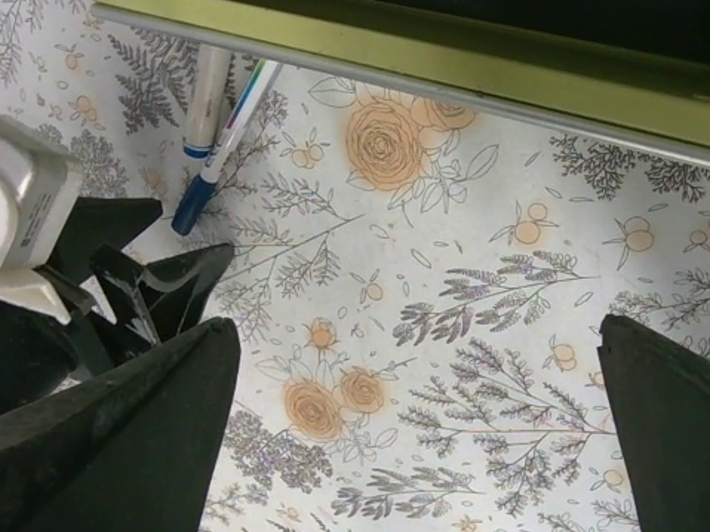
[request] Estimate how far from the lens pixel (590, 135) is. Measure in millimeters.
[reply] roughly 181 mm
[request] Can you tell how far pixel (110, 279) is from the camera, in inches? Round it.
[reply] roughly 10 in
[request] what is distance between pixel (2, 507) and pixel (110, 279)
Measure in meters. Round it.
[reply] roughly 0.20 m
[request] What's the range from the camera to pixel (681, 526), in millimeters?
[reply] roughly 99 mm
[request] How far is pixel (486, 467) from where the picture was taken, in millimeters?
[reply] roughly 338 mm
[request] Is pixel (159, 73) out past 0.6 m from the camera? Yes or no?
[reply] no
